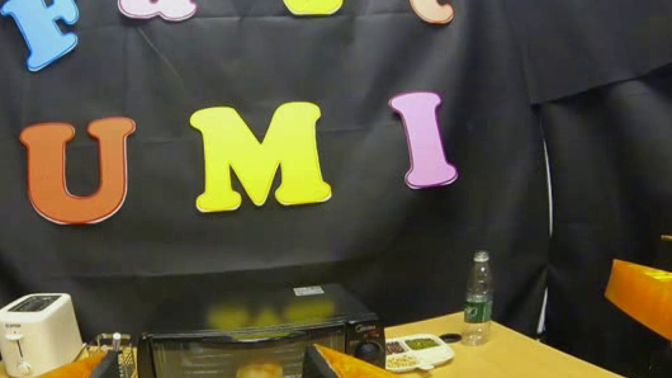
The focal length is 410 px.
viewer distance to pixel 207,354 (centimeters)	45.4
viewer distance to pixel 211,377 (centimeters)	45.9
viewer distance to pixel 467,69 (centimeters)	109.6
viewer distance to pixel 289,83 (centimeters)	102.5
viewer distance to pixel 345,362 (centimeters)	13.6
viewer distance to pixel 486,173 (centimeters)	109.0
